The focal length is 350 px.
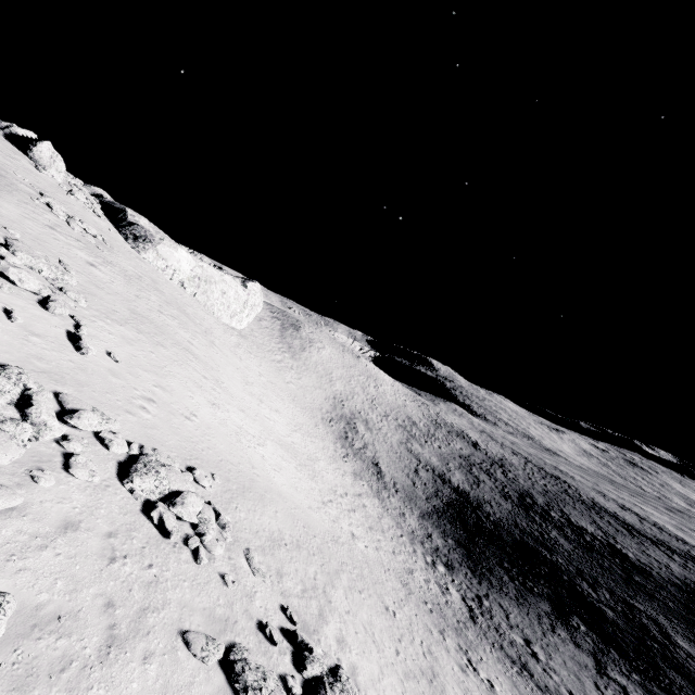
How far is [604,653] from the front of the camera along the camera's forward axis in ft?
92.9

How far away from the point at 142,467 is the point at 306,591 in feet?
26.9

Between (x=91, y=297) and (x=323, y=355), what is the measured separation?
183 feet

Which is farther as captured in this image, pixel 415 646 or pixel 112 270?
pixel 112 270

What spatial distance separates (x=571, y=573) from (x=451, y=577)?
19305mm

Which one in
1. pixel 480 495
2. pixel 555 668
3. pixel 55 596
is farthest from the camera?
pixel 480 495

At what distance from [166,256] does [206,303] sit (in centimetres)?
816

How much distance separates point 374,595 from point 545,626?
20630 mm

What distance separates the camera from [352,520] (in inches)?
1158

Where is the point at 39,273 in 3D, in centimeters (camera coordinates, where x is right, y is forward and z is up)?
(-1422, 1605, 344)

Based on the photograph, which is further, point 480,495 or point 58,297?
point 480,495

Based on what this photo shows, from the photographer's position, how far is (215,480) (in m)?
15.2

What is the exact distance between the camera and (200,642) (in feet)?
25.1

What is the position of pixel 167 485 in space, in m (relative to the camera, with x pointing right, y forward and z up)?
(-5.96, 11.53, -4.59)

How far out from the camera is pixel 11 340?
11.2 meters

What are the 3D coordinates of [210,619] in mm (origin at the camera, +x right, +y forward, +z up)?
(-3419, 8648, -6770)

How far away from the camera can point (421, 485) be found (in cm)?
5088

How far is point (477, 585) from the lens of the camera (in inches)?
1278

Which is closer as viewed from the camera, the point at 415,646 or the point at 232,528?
the point at 232,528

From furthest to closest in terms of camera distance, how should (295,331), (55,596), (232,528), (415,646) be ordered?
1. (295,331)
2. (415,646)
3. (232,528)
4. (55,596)

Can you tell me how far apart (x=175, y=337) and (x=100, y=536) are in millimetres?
19521

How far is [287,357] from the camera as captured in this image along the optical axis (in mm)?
61625

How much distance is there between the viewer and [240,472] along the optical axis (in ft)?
59.6
